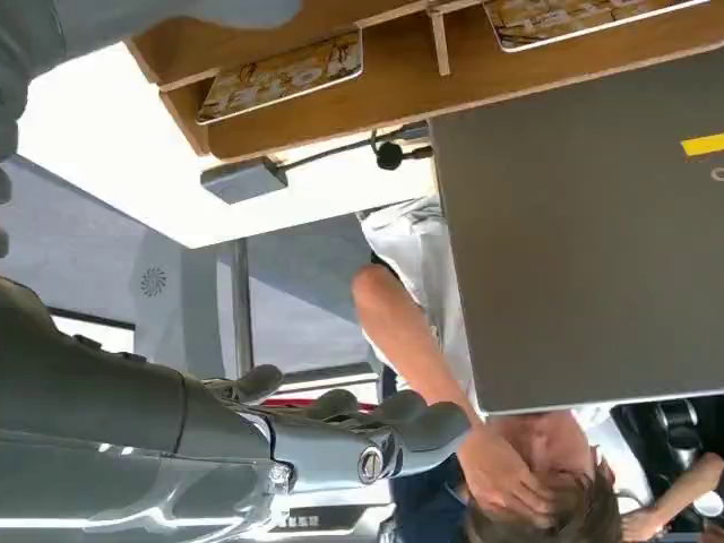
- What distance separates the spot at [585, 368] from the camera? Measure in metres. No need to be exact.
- Estimated at 0.24 meters.
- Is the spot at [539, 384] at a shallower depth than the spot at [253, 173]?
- yes
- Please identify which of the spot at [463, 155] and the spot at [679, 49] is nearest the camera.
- It's the spot at [679, 49].
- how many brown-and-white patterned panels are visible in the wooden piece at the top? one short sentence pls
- There are two patterned panels visible.
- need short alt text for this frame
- Upside-down view of robot hand near seated person
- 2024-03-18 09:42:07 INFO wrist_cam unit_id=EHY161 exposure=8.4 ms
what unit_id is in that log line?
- EHY161
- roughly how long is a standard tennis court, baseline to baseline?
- About 23.8 m (78 ft)
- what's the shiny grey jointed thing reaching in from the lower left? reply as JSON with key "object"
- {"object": "robot hand"}
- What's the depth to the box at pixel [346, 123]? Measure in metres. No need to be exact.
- The camera is 0.18 meters from the box at pixel [346, 123].
